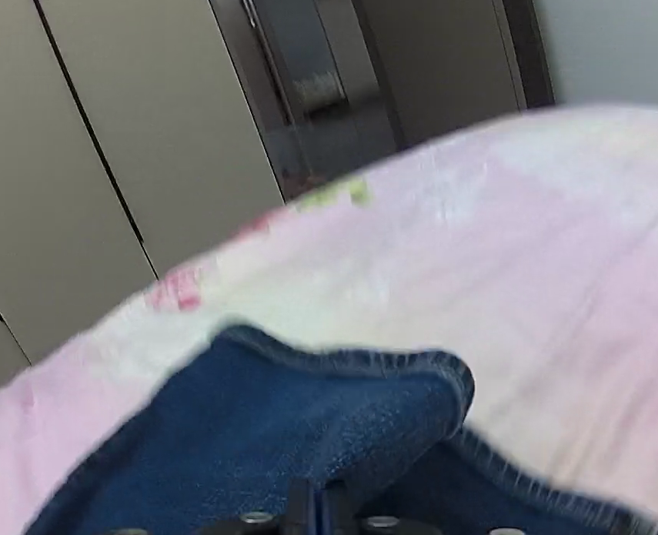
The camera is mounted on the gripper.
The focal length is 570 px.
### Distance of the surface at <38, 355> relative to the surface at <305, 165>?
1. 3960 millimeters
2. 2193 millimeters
2

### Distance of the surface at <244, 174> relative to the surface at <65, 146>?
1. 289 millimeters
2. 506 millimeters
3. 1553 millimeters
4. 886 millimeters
2

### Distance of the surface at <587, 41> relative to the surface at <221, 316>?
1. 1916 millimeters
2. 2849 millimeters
1

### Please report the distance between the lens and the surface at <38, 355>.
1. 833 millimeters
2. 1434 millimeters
2

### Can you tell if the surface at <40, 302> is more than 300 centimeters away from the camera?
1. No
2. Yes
1

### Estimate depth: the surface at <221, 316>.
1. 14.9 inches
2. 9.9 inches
1

